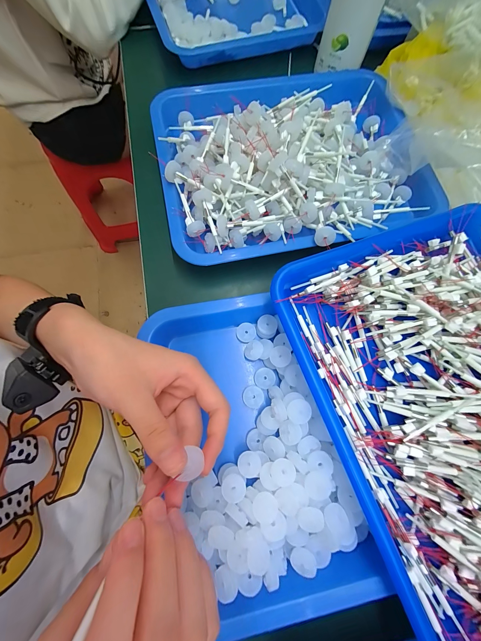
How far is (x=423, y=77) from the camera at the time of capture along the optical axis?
0.31 meters

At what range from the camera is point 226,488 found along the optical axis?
0.704ft

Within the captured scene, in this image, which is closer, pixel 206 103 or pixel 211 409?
pixel 211 409

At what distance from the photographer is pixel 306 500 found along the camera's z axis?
0.673 ft

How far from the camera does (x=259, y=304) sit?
0.835ft

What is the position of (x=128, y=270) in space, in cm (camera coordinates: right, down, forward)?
(-52.2, -23.4, 115.9)

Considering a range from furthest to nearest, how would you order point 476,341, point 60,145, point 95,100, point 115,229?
point 115,229 > point 60,145 > point 95,100 > point 476,341

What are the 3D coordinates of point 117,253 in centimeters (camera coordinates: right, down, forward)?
(-56.4, -30.7, 114.3)

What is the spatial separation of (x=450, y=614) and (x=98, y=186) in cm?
155.8

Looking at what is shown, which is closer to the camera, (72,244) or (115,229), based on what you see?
(115,229)

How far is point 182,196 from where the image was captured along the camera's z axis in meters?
0.28

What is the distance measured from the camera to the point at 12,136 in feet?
4.15

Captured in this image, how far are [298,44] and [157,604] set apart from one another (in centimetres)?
63.5

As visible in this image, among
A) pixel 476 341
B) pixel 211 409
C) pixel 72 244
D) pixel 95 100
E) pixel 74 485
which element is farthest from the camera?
pixel 72 244

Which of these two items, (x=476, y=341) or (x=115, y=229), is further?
(x=115, y=229)

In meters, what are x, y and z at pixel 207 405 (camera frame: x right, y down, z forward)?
(-0.023, 0.060, 0.177)

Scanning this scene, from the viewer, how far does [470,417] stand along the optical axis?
0.641ft

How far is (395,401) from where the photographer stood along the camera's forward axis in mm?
215

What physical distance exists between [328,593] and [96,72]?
102.8cm

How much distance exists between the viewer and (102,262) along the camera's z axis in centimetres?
116.0

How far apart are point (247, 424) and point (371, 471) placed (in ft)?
0.37

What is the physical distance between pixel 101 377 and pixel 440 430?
0.26 m

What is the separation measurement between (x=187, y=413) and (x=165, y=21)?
0.60 m
